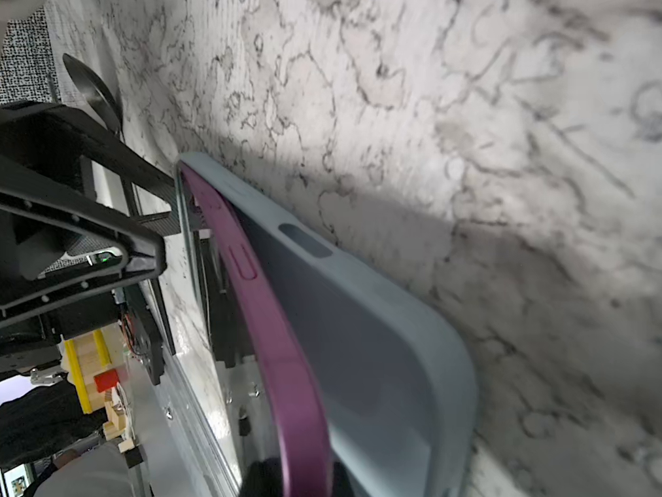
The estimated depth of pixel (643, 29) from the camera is 5.7 cm.
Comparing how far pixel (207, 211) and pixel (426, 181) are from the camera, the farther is pixel (207, 211).
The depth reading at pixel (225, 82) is 15.1 cm.
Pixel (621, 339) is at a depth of 6.8 cm.
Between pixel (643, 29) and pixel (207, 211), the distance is 10.9 cm.
